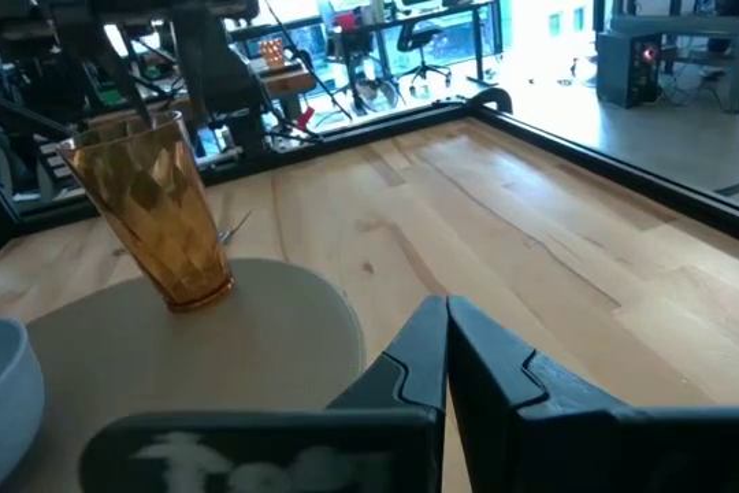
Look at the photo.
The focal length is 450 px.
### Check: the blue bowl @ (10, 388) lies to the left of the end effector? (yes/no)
yes

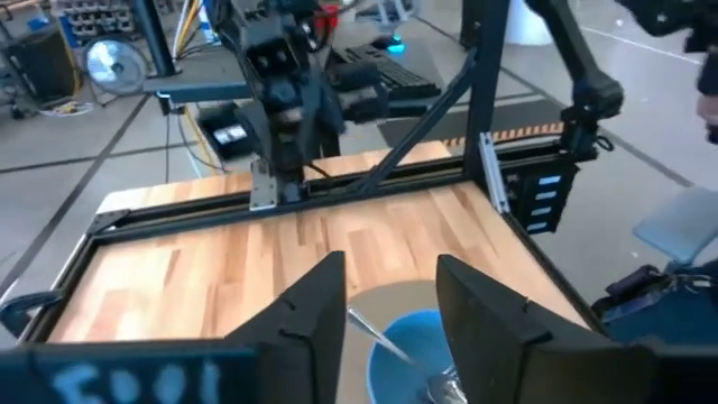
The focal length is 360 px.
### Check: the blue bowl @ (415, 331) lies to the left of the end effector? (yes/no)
no

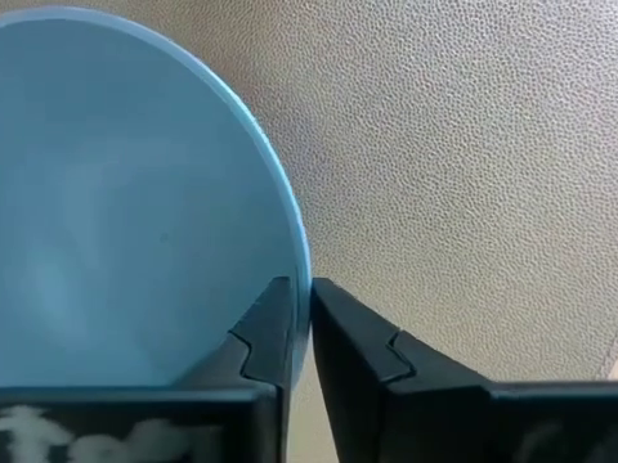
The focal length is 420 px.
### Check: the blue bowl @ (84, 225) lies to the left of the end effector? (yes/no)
yes

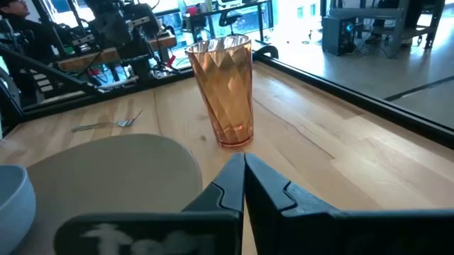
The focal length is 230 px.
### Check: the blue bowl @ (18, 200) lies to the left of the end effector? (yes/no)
yes

